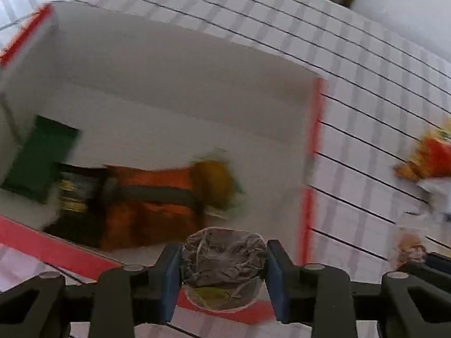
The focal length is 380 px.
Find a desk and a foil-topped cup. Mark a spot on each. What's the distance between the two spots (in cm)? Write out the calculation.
Desk: at (406, 83), depth: about 53.2 cm
Foil-topped cup: at (224, 267), depth: about 13.5 cm
Offset in the image plane: about 32.0 cm
Depth offset = 53.2 - 13.5 = 39.7 cm
Distance = sqrt(offset in the image plane^2 + depth offset^2) = sqrt(32.0^2 + 39.7^2) = 51.0 cm
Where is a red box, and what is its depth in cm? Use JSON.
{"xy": [303, 173], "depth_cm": 29.0}
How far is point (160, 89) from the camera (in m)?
0.394
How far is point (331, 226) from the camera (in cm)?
37.9
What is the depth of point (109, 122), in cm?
39.0
